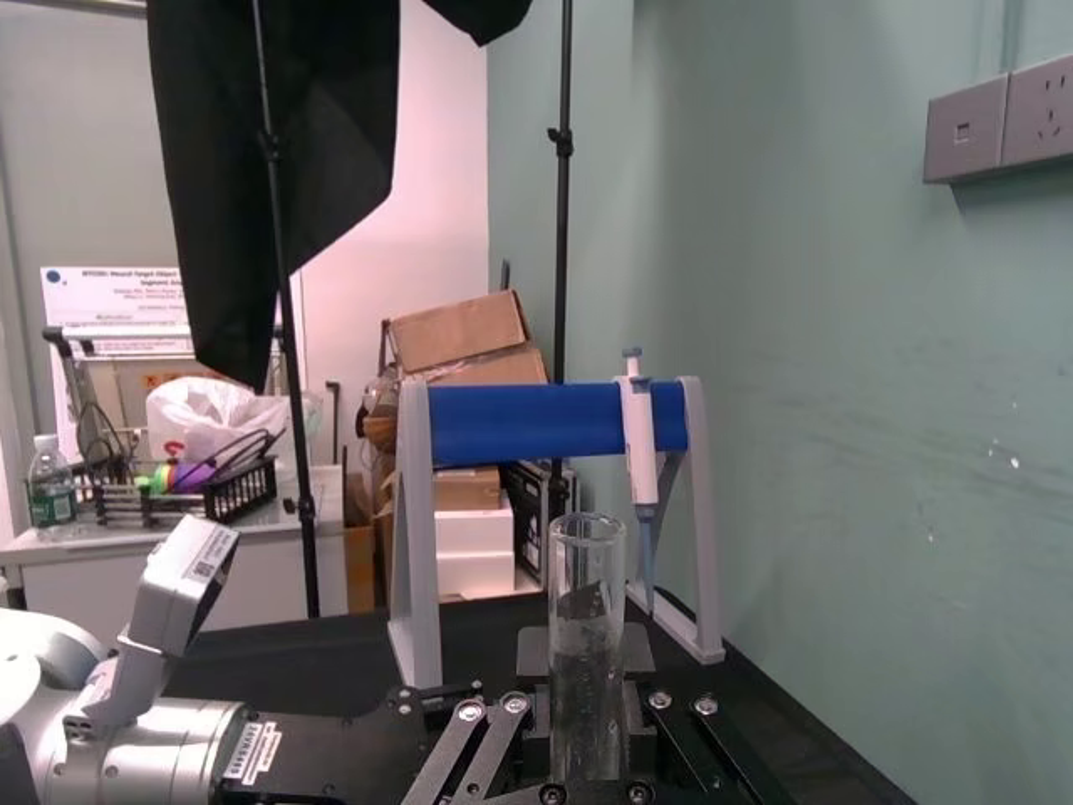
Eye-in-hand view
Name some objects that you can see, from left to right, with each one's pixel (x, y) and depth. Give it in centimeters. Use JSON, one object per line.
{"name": "plastic water bottle", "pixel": [51, 478], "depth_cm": 115.9}
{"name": "black basket", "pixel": [108, 492], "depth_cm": 119.4}
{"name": "white poster", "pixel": [126, 297], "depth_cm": 250.5}
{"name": "white plastic bag", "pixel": [190, 420], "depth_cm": 131.7}
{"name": "cardboard box", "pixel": [357, 540], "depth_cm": 214.4}
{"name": "white box", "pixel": [470, 532], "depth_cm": 176.7}
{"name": "white box", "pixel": [470, 576], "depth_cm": 176.8}
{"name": "cardboard box", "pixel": [475, 488], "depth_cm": 180.7}
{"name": "cardboard box", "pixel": [492, 322], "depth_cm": 183.9}
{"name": "cardboard box", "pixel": [523, 364], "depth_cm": 182.0}
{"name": "blue and gray pipette stand", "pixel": [659, 426], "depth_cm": 65.4}
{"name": "gray wall socket", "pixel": [964, 128], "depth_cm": 66.8}
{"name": "gray wall socket", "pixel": [1040, 98], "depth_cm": 59.8}

